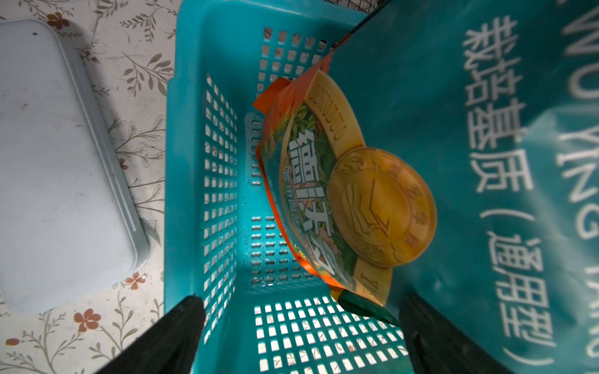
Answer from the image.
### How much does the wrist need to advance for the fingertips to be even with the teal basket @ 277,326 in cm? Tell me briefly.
5.6 centimetres more.

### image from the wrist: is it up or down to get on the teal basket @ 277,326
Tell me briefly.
Direction: down.

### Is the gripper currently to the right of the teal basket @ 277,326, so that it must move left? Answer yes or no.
yes

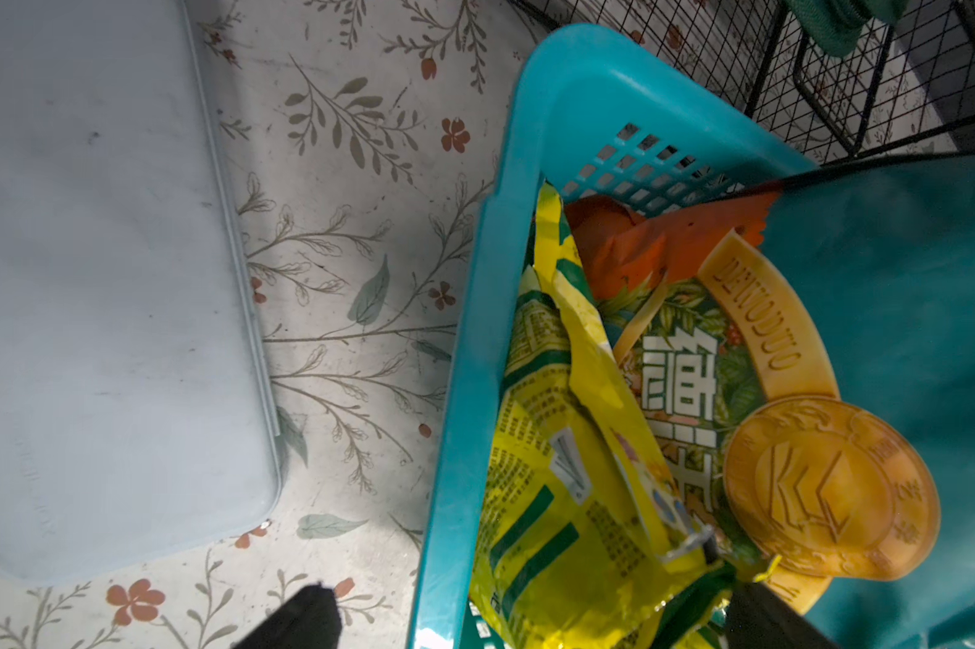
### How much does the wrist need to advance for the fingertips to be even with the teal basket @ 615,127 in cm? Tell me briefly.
12.1 centimetres more.

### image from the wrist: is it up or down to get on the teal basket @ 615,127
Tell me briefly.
Direction: up.

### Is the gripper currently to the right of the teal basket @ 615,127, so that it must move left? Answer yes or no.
no

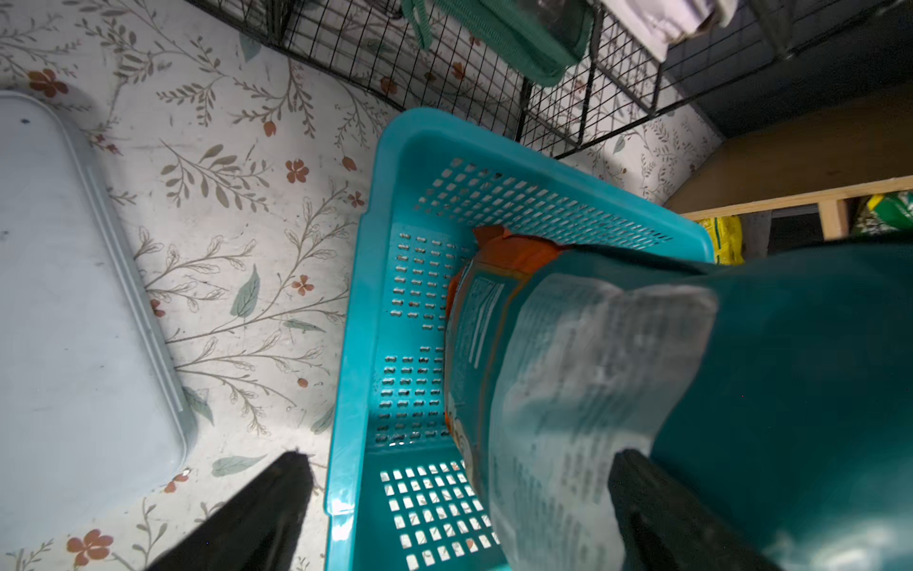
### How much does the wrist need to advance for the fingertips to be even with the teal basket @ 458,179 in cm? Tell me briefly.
16.3 centimetres more.

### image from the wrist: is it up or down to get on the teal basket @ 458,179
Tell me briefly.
Direction: up.

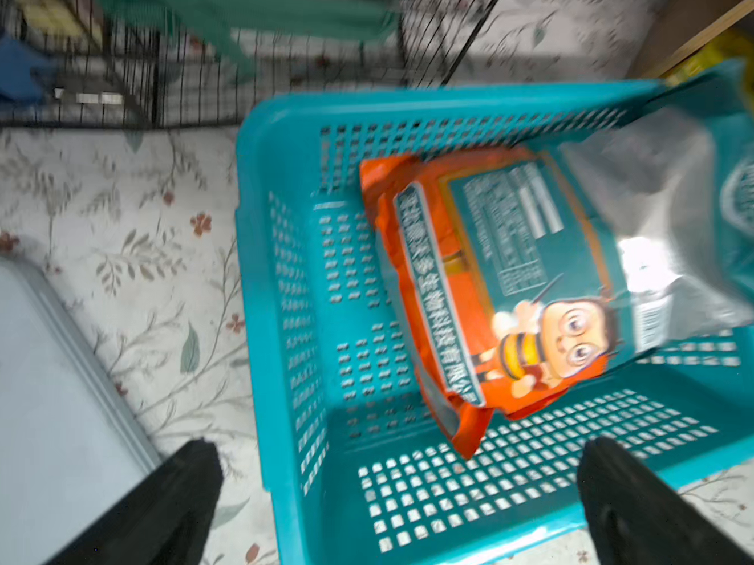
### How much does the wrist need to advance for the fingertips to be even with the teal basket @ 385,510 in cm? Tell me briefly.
8.0 centimetres more.

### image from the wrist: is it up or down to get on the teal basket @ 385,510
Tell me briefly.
Direction: down.

